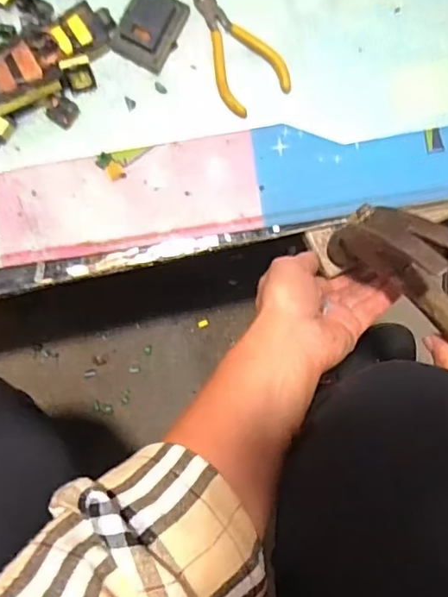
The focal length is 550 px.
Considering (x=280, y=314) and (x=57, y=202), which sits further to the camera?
(x=57, y=202)

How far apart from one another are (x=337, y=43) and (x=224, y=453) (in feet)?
1.096

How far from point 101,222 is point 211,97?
13.1 cm

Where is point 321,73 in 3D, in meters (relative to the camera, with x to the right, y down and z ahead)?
(0.078, -0.179, 0.443)

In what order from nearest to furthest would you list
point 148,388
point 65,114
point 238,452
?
1. point 238,452
2. point 65,114
3. point 148,388

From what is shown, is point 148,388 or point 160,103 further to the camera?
point 148,388

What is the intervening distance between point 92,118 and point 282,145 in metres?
0.150

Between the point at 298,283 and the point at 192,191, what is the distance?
0.119 metres

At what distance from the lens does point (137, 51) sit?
0.430 metres

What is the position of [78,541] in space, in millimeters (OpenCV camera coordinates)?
(-67, 112, 253)

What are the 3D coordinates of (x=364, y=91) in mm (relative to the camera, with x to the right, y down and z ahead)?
(112, -165, 443)

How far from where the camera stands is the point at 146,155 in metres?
0.439

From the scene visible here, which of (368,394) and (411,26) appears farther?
(411,26)

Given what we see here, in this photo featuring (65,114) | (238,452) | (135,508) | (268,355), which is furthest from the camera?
(65,114)

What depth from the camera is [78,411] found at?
705 mm

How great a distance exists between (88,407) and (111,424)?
3.7 cm

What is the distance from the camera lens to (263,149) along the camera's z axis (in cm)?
43.9

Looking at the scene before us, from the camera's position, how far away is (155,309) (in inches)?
28.10

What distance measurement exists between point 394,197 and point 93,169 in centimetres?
23.9

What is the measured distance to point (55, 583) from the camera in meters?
0.235

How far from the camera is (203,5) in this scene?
44.1 cm

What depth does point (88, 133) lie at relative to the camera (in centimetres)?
43.5

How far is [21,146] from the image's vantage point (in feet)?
1.432
